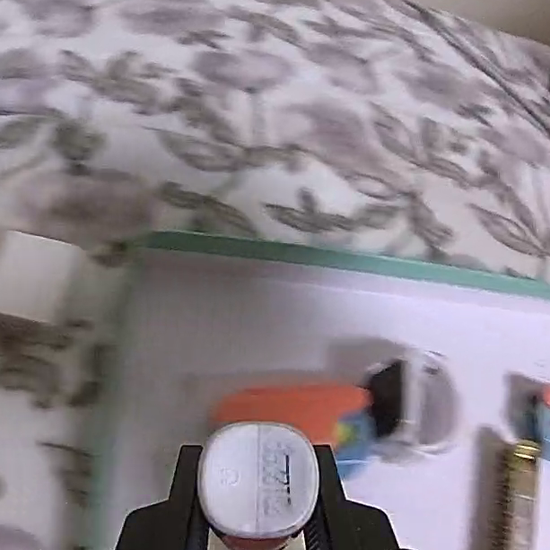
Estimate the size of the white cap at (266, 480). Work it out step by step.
Actual size: about 2.2 cm
Edges: (198, 480), (318, 480)
Size in the image = 318 - 198 = 120 px
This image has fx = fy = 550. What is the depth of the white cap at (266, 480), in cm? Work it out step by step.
Depth = focal length * actual size / size in the image = 550 * 2.2 / 120 = 10.1 cm
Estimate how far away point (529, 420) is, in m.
0.279
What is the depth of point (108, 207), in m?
0.289
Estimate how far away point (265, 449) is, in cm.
9.9
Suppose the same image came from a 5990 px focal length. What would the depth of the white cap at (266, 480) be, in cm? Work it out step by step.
Depth = focal length * actual size / size in the image = 5990 * 2.2 / 120 = 109.8 cm
